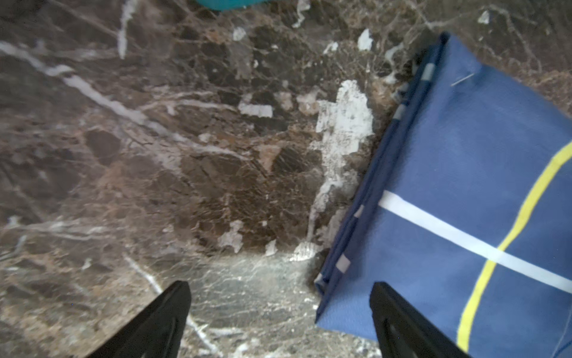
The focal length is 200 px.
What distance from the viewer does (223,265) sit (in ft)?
0.39

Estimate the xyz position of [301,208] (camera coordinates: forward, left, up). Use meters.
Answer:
(0.118, -0.012, -0.017)

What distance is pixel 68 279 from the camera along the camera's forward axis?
0.11 meters

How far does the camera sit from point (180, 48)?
9.7 centimetres

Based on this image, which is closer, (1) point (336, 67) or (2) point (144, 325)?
(2) point (144, 325)

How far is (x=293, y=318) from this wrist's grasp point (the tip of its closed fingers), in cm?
5.0

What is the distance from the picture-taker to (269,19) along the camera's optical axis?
0.324ft

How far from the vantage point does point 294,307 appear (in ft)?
0.42

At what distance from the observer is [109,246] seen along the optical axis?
10.9 cm

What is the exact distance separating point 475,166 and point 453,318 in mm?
92

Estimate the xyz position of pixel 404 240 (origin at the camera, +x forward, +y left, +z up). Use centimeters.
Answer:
(10.9, -6.7, -3.2)

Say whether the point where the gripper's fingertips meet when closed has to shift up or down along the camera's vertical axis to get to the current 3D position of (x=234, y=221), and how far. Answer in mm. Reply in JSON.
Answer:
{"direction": "up", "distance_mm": 27}

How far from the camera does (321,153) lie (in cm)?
11.3

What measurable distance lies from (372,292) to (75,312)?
16.3cm

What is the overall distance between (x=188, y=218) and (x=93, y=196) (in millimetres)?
48

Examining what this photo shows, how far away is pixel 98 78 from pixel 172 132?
0.04 meters

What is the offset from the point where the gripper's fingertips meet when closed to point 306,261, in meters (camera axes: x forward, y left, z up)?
(0.029, -0.015, 0.002)

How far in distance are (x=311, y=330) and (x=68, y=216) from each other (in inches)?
6.05

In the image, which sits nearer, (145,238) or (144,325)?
(144,325)

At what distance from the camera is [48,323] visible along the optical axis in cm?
11.2

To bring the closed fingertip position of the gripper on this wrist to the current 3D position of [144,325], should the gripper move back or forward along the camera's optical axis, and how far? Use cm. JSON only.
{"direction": "back", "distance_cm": 2.9}

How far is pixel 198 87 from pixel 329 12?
0.247 feet

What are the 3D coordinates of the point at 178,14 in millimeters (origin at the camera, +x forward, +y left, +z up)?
(94, 48, 72)

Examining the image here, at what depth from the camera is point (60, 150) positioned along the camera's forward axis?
98 mm
